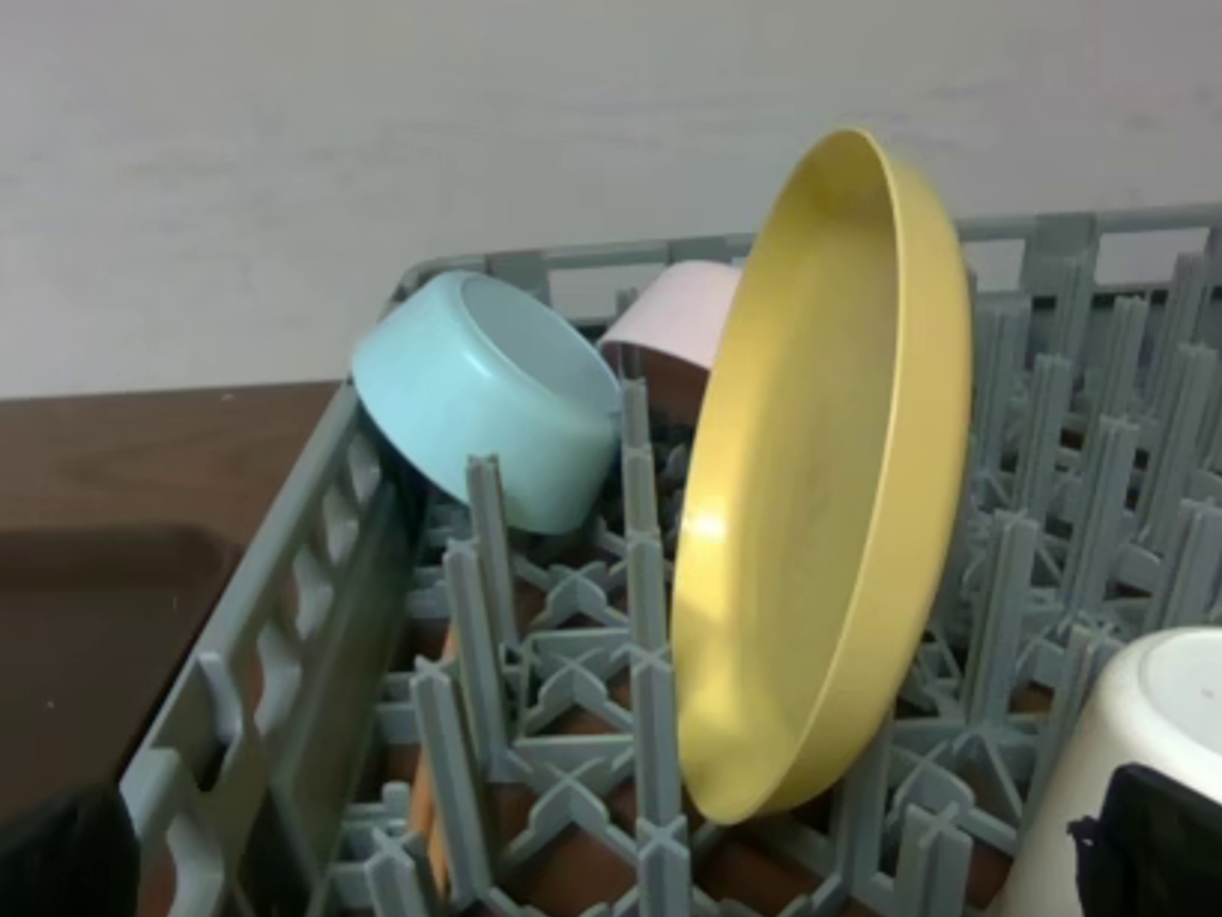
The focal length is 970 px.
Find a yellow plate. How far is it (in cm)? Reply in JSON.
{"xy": [832, 428], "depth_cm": 29.2}
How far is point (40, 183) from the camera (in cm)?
56.6
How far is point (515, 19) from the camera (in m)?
0.516
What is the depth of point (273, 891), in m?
0.255
